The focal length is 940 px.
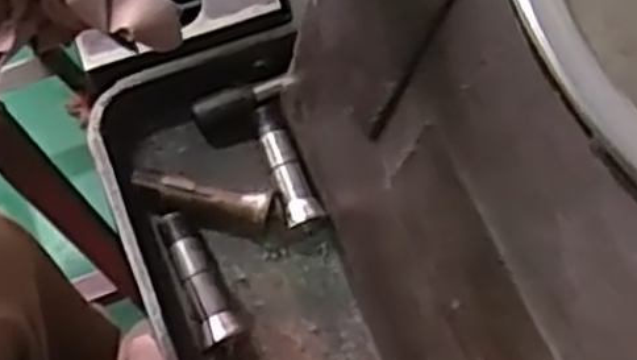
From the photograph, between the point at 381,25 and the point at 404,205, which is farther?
the point at 404,205

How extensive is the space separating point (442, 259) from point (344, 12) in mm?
106

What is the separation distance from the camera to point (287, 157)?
508 mm

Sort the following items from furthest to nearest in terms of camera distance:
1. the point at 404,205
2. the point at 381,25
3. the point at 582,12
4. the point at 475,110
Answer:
the point at 404,205
the point at 381,25
the point at 475,110
the point at 582,12

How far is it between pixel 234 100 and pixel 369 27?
0.17 metres

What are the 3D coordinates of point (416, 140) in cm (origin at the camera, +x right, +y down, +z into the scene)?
(3.6, -1.5, 35.1)

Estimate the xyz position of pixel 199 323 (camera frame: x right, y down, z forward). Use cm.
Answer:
(-6.1, 7.3, 48.1)

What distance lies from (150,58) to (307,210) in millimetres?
117

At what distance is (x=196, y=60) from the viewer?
19.99 inches

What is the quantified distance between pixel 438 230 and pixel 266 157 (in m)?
0.17

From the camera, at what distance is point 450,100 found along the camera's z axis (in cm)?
32.0

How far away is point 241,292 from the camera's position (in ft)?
1.62

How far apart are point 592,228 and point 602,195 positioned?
0.037 feet

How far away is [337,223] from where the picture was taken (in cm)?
49.2

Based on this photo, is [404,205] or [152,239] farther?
[152,239]

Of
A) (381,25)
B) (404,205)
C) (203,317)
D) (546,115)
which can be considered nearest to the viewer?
(546,115)

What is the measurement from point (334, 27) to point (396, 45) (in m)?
0.06

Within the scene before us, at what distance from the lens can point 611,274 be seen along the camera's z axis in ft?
0.86

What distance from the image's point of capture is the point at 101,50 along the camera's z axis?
49.9cm

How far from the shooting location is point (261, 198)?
48.7 centimetres

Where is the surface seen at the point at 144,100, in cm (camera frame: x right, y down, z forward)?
(-9.5, -4.3, 50.7)

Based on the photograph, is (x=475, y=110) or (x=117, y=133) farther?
(x=117, y=133)

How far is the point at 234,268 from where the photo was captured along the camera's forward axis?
499 mm
